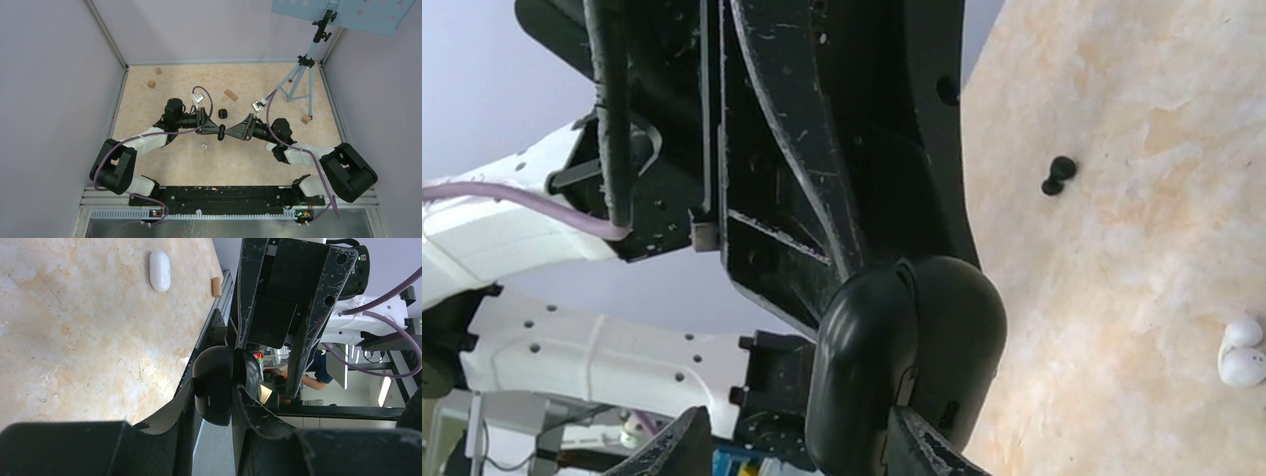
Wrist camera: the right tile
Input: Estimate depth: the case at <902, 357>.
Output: 13.7 cm
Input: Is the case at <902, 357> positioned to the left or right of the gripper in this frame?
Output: right
